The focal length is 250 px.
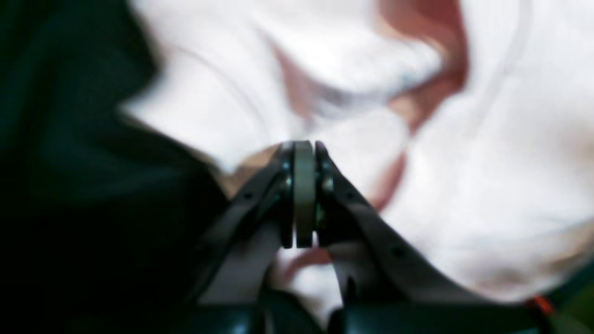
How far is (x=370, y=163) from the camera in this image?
0.442ft

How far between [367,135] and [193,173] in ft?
0.297

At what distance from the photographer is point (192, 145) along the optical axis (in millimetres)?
120

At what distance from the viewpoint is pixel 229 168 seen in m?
0.124

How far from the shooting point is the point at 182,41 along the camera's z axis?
110 millimetres

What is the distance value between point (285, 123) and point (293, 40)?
38 millimetres

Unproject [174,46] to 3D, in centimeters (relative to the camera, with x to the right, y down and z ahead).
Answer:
(-5.6, -5.4, 11.0)

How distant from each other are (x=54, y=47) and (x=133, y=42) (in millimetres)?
34

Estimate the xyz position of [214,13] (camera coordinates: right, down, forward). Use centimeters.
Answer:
(-3.8, -6.8, 10.8)

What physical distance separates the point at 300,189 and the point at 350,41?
2.93 inches

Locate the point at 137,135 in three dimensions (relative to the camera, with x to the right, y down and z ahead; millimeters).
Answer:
(-78, -16, 119)

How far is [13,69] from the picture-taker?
10.6 centimetres

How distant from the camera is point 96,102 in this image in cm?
11.3

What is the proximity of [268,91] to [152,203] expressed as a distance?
0.258ft

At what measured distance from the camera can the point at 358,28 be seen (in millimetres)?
117

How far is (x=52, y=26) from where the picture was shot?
10.4cm

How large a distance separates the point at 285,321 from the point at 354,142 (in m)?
0.116

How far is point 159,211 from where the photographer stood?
0.125 m
